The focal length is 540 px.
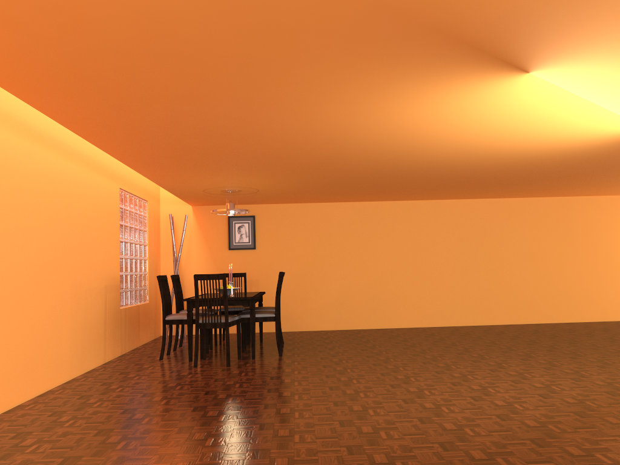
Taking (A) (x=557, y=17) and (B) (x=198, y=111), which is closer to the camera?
(A) (x=557, y=17)

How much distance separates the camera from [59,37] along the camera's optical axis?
2.04 m

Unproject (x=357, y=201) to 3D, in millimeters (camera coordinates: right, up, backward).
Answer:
(640, 420, -7226)

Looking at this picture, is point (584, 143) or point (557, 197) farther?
point (557, 197)

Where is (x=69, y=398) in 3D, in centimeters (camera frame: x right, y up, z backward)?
(-161, -111, -359)

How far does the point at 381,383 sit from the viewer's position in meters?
3.77

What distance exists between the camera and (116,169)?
5.47m

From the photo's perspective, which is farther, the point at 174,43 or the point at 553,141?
the point at 553,141

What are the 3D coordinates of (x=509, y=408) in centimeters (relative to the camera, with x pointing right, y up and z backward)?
(112, -99, -302)

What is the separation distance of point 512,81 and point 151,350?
458 centimetres

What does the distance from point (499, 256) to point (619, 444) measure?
16.8ft

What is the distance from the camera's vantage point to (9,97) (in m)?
3.43

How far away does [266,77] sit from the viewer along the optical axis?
2.52 metres

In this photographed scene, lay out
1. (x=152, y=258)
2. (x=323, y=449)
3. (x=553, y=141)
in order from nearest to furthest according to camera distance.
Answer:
(x=323, y=449)
(x=553, y=141)
(x=152, y=258)

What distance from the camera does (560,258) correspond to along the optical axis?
288 inches

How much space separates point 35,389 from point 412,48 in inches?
129

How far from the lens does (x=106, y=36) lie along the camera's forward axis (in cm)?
203

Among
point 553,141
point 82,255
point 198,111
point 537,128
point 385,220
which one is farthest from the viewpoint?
point 385,220

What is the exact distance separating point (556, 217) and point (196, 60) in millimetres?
6399

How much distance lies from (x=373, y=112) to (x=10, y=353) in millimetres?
2685

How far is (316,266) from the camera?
23.7 feet

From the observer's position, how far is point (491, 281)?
7271mm

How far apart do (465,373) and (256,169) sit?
242cm
